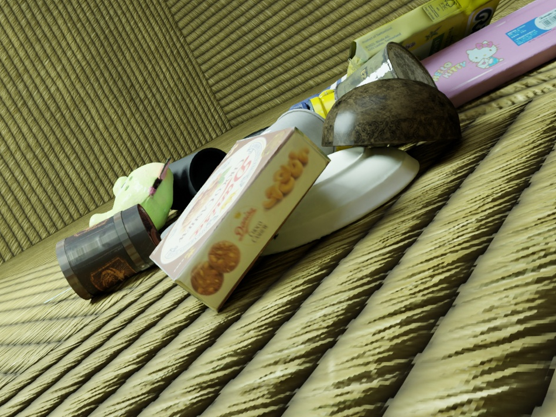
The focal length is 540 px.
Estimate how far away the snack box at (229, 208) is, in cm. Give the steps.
Edge pixels: (298, 129), (181, 287)
Physical size ~ 16.5 cm
Apparent size = sqrt((298 - 181)**2 + (287 - 129)**2) = 197 px
Distance = focal length * physical size / apparent size = 540 * 16.5 / 197 = 45.2 cm
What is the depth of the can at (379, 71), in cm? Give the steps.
Edge pixels: (335, 97), (435, 83)
Physical size ~ 10.9 cm
Apparent size = sqrt((435 - 335)**2 + (97 - 83)**2) = 101 px
Distance = focal length * physical size / apparent size = 540 * 10.9 / 101 = 58.3 cm
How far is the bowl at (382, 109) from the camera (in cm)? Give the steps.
Edge pixels: (324, 120), (457, 115)
Physical size ~ 12.1 cm
Apparent size = sqrt((457 - 324)**2 + (120 - 115)**2) = 133 px
Distance = focal length * physical size / apparent size = 540 * 12.1 / 133 = 49.1 cm
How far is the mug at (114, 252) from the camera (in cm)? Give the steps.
Edge pixels: (63, 274), (156, 229)
Physical size ~ 12.9 cm
Apparent size = sqrt((156 - 63)**2 + (274 - 229)**2) = 103 px
Distance = focal length * physical size / apparent size = 540 * 12.9 / 103 = 67.6 cm
